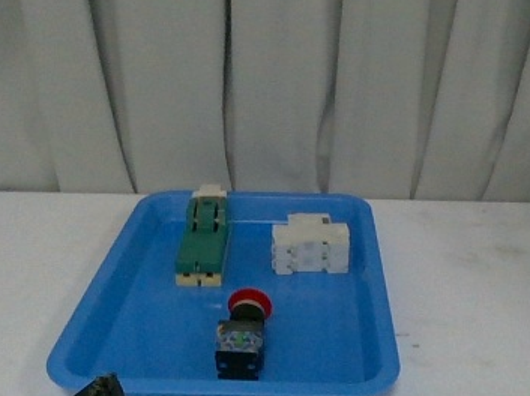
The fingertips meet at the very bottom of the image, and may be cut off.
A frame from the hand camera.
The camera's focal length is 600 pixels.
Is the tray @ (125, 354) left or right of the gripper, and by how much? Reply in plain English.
Around 0.158 m to the left.
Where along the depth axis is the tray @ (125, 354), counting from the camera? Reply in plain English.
Close to 0.504 m.
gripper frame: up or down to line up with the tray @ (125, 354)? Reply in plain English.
Move the gripper down.
